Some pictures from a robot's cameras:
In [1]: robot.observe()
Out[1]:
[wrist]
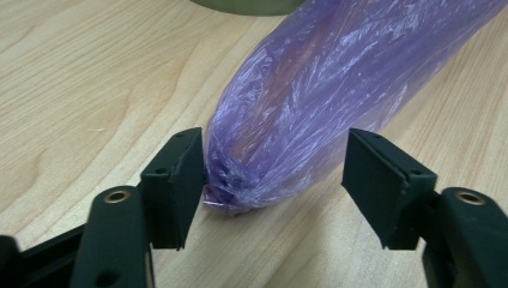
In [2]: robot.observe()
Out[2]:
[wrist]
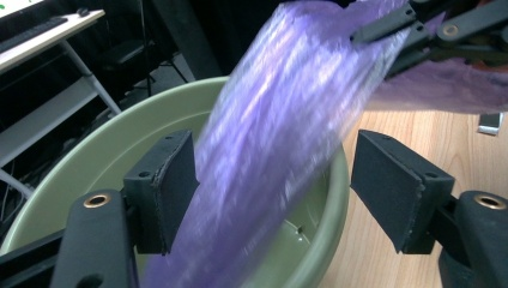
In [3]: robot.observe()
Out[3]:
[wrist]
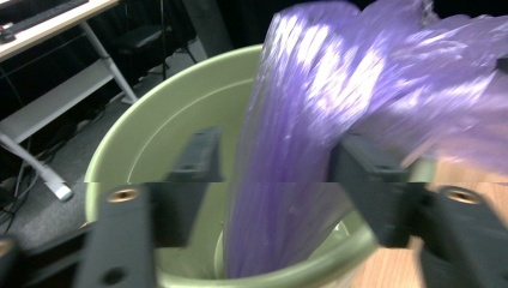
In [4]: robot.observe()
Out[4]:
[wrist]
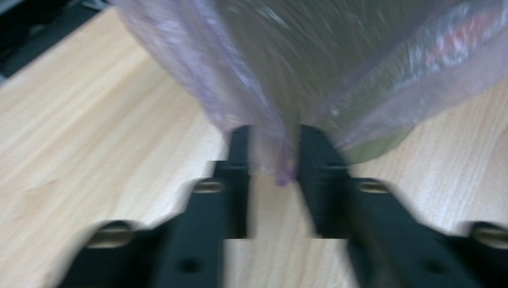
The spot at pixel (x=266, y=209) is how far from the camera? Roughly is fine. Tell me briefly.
About 7 inches from the camera.
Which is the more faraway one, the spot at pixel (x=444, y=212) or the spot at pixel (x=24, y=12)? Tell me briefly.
That's the spot at pixel (x=24, y=12).
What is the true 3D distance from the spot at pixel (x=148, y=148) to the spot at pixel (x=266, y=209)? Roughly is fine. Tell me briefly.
roughly 5 inches
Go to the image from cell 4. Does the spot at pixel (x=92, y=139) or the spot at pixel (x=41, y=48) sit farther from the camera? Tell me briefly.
That would be the spot at pixel (x=41, y=48).
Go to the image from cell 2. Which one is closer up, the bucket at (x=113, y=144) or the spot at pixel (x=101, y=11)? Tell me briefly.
The bucket at (x=113, y=144) is nearer.
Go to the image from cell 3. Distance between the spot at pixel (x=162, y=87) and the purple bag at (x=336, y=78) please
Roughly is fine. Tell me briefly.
Approximately 6 inches.
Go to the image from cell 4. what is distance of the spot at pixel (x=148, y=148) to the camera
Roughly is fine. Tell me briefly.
Somewhere near 9 inches.
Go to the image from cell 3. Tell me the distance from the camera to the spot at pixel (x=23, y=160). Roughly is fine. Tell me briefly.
Its depth is about 62 inches.
